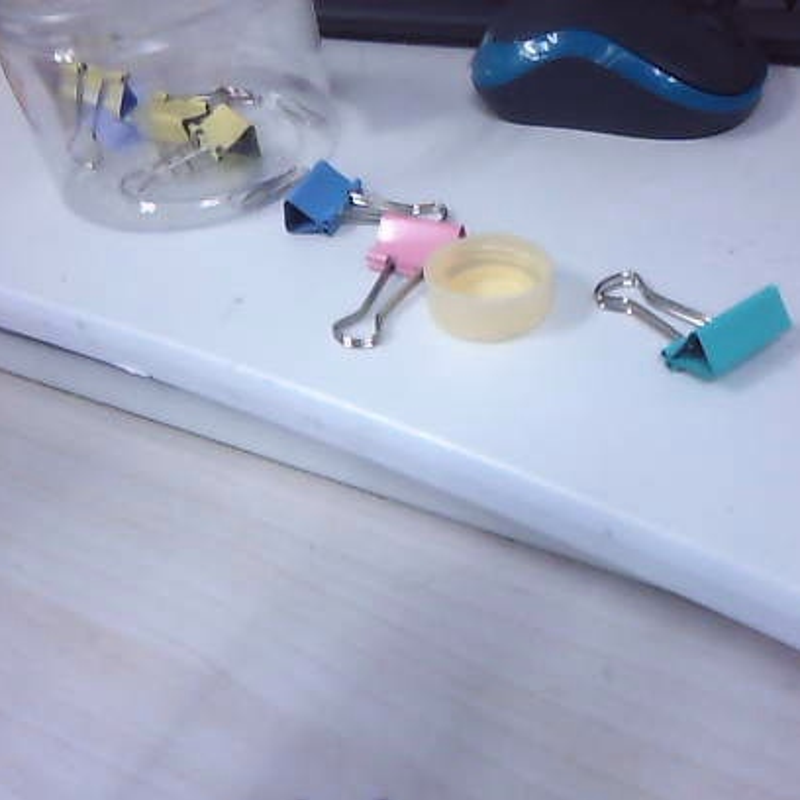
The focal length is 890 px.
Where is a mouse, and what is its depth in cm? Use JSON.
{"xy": [669, 69], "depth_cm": 27.6}
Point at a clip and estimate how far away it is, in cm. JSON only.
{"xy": [408, 240], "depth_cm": 25.2}
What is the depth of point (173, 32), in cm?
24.7
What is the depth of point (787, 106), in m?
0.298
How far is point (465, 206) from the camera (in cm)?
27.6
